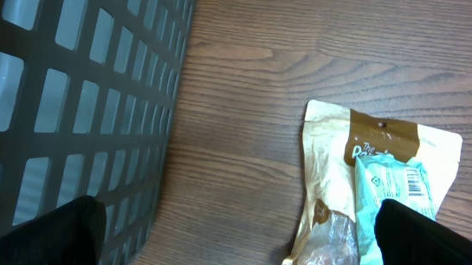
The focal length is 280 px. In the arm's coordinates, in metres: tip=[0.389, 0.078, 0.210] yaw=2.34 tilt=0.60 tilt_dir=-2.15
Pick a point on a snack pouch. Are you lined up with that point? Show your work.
Snack pouch: at (391, 178)
Where the gripper would land if lowered straight down: (261, 169)
Gap right in the image ≈ 0.115 m
Gap up in the image ≈ -0.003 m
Image right, in the arm's axes = (cos(yaw), sin(yaw)) = (cos(2.34), sin(2.34)) = (-0.696, 0.718)
Image up, in the arm's axes = (-sin(yaw), cos(yaw)) = (-0.718, -0.696)
Move = gap right × image right + gap up × image up = 0.115 × (-0.696, 0.718) + (-0.003) × (-0.718, -0.696) = (-0.078, 0.085) m
Target = tip + move = (0.389, 0.078) + (-0.078, 0.085) = (0.311, 0.163) m
Distance to move = √((-0.078)² + 0.085²) = 0.115 m
Lined up (within 0.02 m)? 0.115 ≥ 0.02, so no
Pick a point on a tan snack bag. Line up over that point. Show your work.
Tan snack bag: at (346, 134)
Where the gripper would land if lowered straight down: (261, 169)
Gap right in the image ≈ 0.084 m
Gap up in the image ≈ 0.036 m
Image right, in the arm's axes = (cos(yaw), sin(yaw)) = (cos(2.34), sin(2.34)) = (-0.696, 0.718)
Image up, in the arm's axes = (-sin(yaw), cos(yaw)) = (-0.718, -0.696)
Move = gap right × image right + gap up × image up = 0.084 × (-0.696, 0.718) + 0.036 × (-0.718, -0.696) = (-0.084, 0.035) m
Target = tip + move = (0.389, 0.078) + (-0.084, 0.035) = (0.305, 0.113) m
Distance to move = √((-0.084)² + 0.035²) = 0.091 m
Lined up before moving (within 0.02 m)? 0.091 ≥ 0.02, so no
